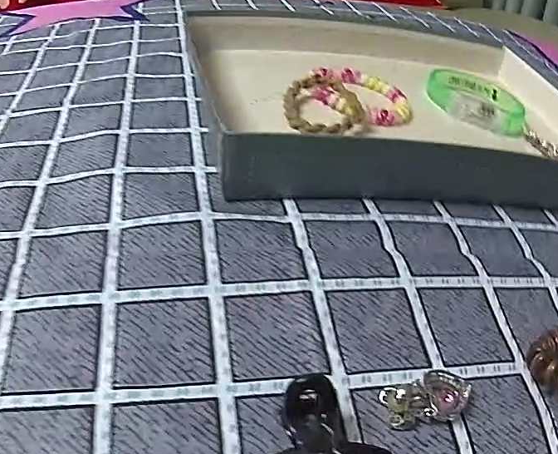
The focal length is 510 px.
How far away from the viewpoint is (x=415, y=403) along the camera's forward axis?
0.511 feet

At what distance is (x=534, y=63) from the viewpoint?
543mm

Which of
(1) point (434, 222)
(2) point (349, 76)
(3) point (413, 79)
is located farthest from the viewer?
(3) point (413, 79)

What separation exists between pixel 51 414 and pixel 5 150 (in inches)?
7.04

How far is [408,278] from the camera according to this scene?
0.676ft

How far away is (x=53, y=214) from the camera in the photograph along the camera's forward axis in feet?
0.708

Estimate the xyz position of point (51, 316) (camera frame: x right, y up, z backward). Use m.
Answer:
(-0.082, -0.030, -0.170)

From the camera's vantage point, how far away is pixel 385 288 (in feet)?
0.655

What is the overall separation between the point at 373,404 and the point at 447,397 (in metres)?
0.027

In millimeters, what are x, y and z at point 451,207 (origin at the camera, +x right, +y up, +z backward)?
(89, 14, -255)

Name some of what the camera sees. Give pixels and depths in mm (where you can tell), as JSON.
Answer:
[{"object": "silver brooch", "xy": [427, 398], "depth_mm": 158}, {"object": "green bangle", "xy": [477, 101]}, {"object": "woven bracelet", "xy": [323, 103]}, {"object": "pink-yellow bead bracelet", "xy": [377, 93]}, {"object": "grey tray", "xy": [418, 176], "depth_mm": 243}, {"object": "grey checked cloth", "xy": [45, 313], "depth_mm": 171}]

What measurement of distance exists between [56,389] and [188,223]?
3.64 inches

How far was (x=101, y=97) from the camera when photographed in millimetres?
313

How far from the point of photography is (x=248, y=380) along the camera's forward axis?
0.160 m

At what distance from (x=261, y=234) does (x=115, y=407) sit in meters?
0.096

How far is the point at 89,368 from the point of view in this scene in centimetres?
15.5

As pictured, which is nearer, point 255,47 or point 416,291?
point 416,291
